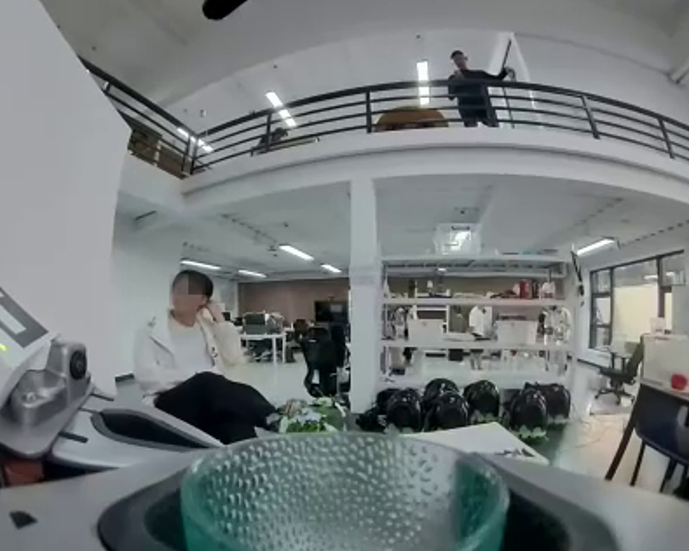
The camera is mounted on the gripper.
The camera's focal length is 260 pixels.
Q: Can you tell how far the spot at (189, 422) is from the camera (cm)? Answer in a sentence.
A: From the lens, the spot at (189, 422) is about 92.3 cm away.
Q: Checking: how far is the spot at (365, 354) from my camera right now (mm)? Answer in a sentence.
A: The depth of the spot at (365, 354) is 2411 mm.
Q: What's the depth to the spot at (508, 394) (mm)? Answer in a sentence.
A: The estimated depth of the spot at (508, 394) from the camera is 2027 mm.
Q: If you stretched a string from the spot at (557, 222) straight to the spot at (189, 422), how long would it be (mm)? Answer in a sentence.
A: As the crow flies, the spot at (557, 222) to the spot at (189, 422) is 5232 mm.
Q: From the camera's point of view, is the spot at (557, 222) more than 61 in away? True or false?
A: true
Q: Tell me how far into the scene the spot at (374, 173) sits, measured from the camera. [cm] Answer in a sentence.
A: From where the picture was taken, the spot at (374, 173) is about 260.8 cm away.
